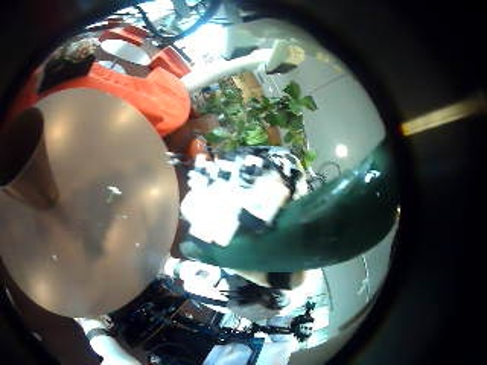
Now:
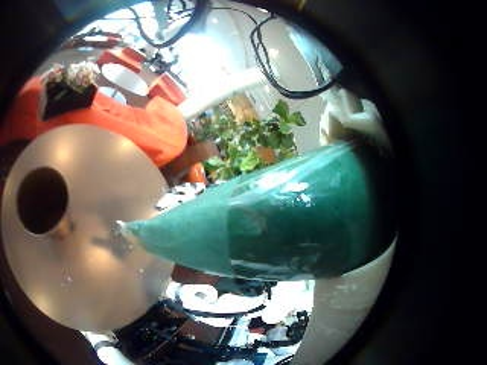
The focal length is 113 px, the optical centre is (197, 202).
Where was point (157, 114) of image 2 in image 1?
[158, 84]
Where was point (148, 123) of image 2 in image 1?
[148, 91]
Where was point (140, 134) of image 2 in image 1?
[140, 100]
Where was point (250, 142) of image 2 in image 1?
[257, 119]
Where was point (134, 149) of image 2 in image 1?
[134, 113]
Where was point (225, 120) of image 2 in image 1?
[232, 94]
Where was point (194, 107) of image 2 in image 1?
[197, 80]
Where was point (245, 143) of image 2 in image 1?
[252, 120]
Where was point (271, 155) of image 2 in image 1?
[279, 135]
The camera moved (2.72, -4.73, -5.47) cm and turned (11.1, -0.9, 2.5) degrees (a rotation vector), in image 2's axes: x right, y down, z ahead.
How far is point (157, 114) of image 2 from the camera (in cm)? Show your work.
Match in image 1: (158, 84)
Lens distortion: too large to triangulate
Depth ≈ 149.9 cm
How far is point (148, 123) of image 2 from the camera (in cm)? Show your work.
Match in image 1: (148, 91)
Lens distortion: too large to triangulate
Depth ≈ 125.4 cm
